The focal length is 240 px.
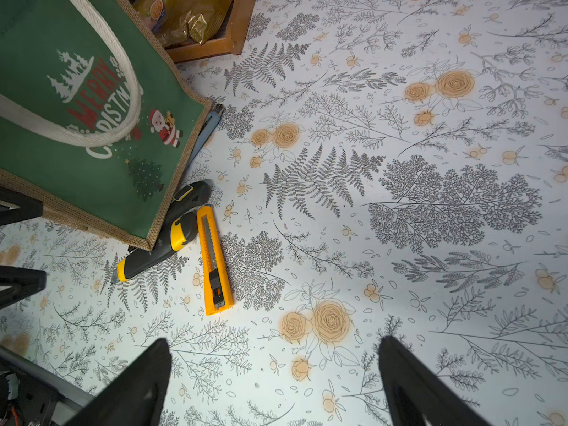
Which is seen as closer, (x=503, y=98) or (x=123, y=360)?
(x=503, y=98)

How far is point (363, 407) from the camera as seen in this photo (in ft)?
0.74

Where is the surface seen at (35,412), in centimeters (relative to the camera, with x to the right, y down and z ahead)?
(-33.9, 25.4, 30.5)

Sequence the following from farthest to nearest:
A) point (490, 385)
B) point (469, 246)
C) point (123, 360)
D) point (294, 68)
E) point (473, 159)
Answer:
1. point (294, 68)
2. point (123, 360)
3. point (473, 159)
4. point (469, 246)
5. point (490, 385)

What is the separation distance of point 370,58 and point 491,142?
188mm

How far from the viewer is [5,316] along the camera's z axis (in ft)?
1.28

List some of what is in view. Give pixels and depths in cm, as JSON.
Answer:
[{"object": "standing pouch", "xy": [38, 155], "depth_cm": 22.8}]

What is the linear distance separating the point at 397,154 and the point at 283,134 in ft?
0.51

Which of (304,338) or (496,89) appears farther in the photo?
(496,89)

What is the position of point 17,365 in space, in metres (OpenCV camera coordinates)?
(-0.419, 0.223, 0.350)

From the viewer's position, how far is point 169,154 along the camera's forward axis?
0.35m

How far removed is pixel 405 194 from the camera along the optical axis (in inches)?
10.98

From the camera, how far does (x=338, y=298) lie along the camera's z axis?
0.26 metres

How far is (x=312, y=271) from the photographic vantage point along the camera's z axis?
27.9 centimetres

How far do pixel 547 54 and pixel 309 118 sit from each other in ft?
0.89

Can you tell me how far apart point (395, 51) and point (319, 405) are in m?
0.42

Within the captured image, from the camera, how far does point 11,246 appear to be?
17.59 inches

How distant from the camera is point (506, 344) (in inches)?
8.49
